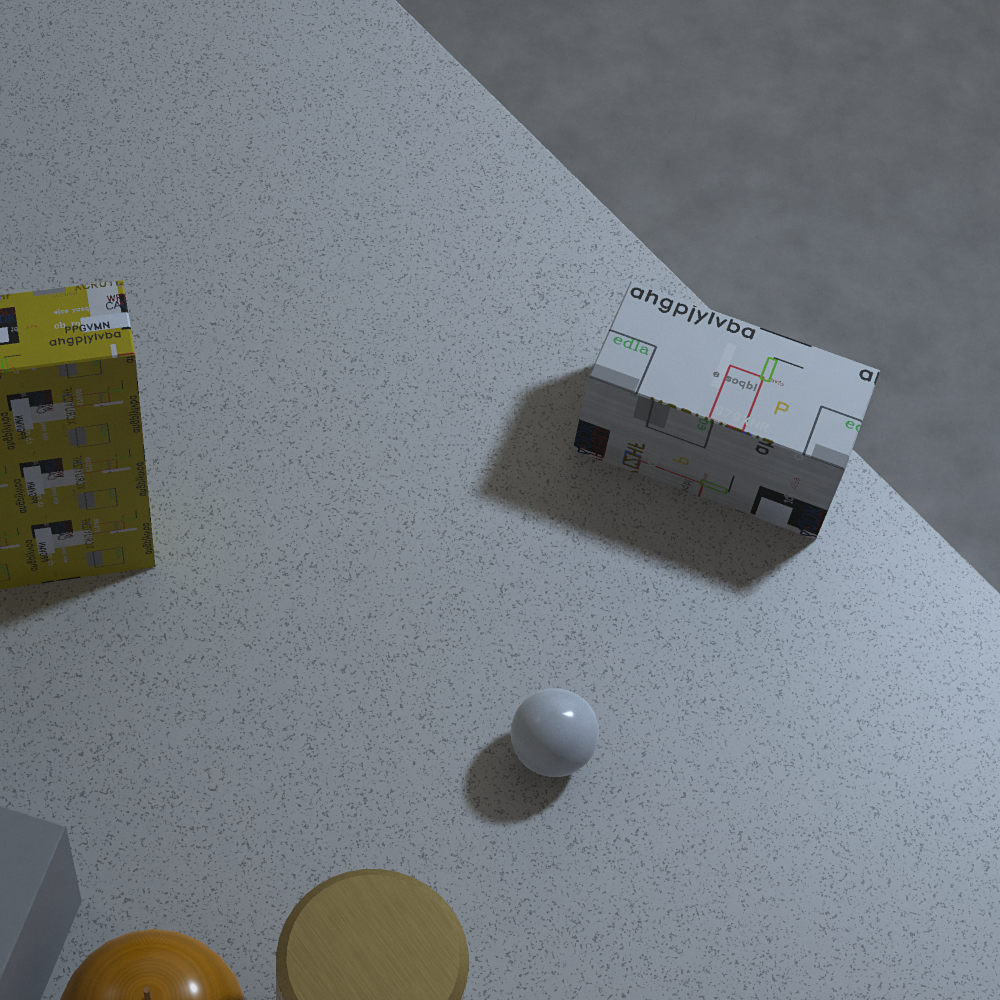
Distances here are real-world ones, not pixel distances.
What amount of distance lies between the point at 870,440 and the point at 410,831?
1.323 meters

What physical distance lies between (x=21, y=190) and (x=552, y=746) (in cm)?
42.1

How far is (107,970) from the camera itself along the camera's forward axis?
2.900 feet

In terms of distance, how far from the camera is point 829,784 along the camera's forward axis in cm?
102.6

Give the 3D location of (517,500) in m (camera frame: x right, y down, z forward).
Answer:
(0.009, 0.000, 1.089)

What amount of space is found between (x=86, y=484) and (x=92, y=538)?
47 millimetres

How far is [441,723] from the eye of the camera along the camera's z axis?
3.361 ft

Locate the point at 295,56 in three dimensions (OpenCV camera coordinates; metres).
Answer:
(-0.112, -0.243, 1.222)

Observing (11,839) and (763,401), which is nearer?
(11,839)

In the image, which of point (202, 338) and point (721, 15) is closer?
point (202, 338)

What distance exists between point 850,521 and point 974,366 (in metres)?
1.244

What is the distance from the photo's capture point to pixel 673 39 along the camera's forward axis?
8.167ft

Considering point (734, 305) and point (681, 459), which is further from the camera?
point (734, 305)

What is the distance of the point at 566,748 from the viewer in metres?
0.986

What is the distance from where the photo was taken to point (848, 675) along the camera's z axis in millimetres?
1055

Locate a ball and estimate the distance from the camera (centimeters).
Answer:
[554,732], 98.5 centimeters

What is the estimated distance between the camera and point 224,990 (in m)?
0.891

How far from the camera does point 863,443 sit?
7.327ft
